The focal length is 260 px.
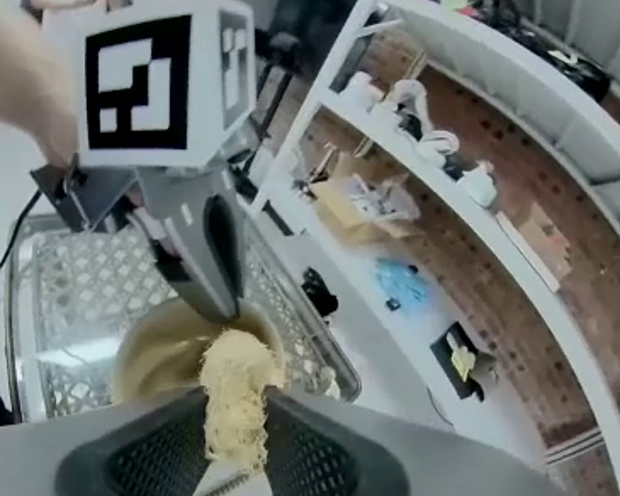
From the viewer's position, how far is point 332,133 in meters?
1.531

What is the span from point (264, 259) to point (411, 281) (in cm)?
58.6

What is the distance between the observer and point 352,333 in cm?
129.0

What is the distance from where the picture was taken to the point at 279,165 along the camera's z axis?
1.063 m

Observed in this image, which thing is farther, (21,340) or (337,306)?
(337,306)

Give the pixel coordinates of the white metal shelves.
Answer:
(508, 148)

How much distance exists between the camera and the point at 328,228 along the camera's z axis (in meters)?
0.998

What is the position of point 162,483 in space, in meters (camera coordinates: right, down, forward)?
(-0.044, 0.080, 0.057)

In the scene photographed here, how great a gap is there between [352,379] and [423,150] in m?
0.674

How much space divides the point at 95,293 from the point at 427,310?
1076 mm

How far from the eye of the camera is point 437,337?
0.917m

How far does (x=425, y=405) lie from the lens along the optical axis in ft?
4.036

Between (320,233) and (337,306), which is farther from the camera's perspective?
(337,306)

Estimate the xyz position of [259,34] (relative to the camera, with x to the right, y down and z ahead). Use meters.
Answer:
(-0.221, -1.234, 1.228)

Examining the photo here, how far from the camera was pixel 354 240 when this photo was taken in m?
0.973

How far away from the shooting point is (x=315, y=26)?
1040mm

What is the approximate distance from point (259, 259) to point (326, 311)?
0.698m
